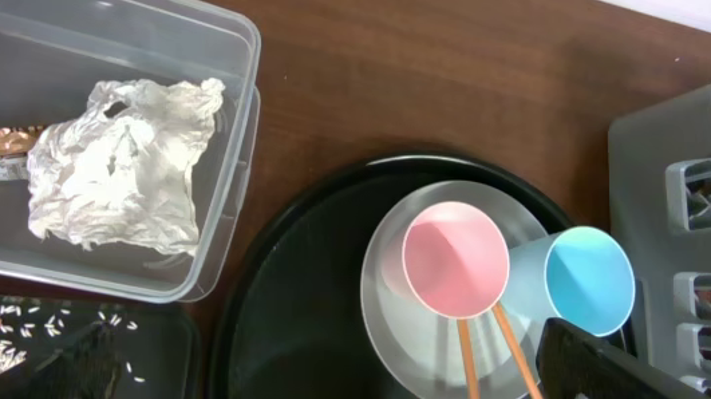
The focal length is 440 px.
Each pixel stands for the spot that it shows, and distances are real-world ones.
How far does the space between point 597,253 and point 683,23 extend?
0.393 metres

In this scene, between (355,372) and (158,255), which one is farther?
(355,372)

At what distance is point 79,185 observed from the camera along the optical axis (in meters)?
0.274

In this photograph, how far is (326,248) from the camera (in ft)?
1.185

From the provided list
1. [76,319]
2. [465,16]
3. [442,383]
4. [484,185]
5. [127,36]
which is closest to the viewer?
[76,319]

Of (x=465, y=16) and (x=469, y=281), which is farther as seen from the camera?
(x=465, y=16)

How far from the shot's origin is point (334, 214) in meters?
0.368

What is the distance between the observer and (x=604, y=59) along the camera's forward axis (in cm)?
49.5

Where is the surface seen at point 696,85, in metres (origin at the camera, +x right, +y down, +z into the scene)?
(0.400, -0.135, 0.525)

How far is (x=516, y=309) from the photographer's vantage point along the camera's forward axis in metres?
0.359

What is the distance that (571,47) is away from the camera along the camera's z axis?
0.486 meters

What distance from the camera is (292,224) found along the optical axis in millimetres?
354

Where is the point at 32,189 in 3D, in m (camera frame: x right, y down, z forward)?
(-0.217, -0.007, 0.279)

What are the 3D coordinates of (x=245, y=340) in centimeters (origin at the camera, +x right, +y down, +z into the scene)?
(-8.4, 10.8, 33.1)

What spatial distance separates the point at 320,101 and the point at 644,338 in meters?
0.357

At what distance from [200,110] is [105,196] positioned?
3.97 inches

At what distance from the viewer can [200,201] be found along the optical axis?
33.9 cm

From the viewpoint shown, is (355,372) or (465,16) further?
(465,16)

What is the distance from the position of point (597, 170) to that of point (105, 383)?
484mm

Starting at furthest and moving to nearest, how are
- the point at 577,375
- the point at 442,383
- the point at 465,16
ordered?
the point at 465,16, the point at 442,383, the point at 577,375

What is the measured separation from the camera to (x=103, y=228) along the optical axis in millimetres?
281

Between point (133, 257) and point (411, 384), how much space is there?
0.235 metres

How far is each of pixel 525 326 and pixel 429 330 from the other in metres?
0.089
